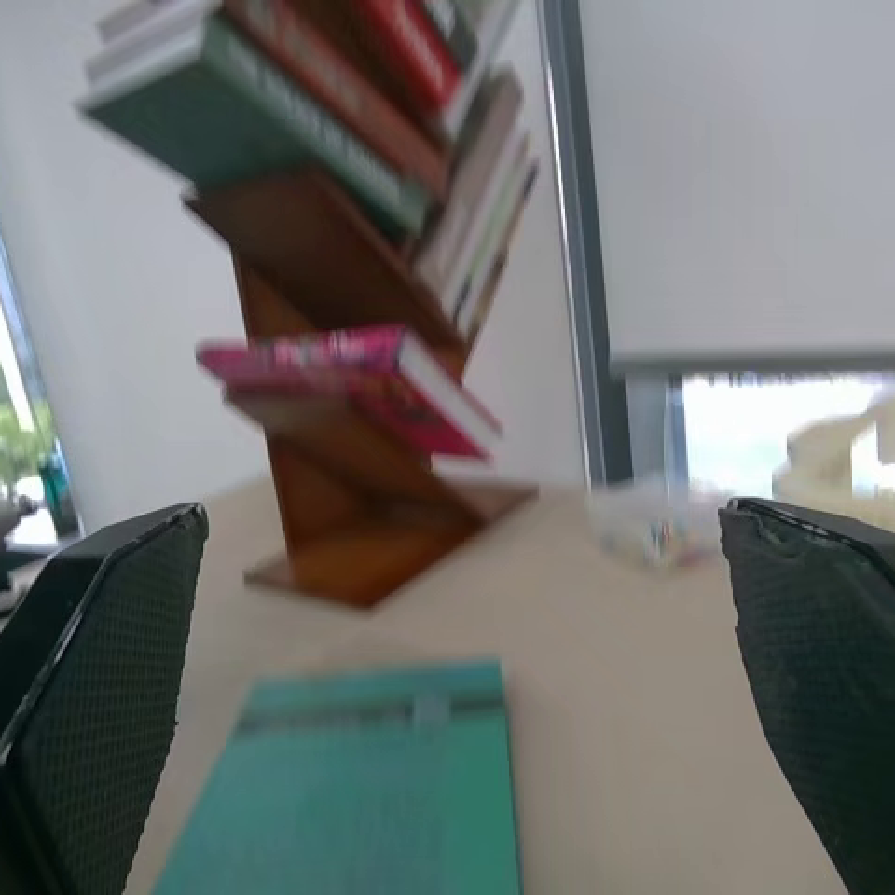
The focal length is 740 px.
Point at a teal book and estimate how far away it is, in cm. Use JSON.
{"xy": [360, 784], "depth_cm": 38.1}
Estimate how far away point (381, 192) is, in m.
0.558
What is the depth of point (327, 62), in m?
0.491
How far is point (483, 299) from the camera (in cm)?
70.2
